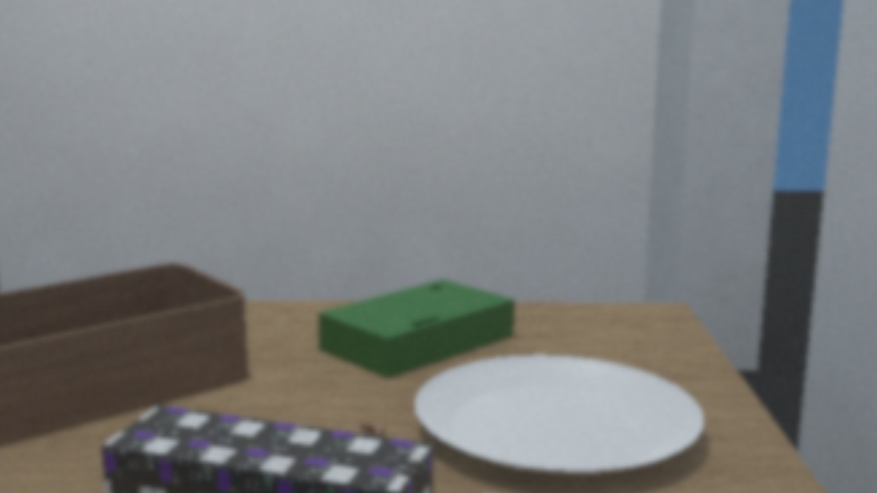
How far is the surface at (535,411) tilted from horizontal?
about 0°
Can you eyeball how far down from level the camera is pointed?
about 14°
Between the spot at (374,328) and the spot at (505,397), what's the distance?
about 169mm
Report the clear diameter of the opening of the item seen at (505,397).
about 260mm
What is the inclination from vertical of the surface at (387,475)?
about 89°
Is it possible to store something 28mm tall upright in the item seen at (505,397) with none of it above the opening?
no
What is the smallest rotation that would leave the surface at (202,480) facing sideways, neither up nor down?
about 0°
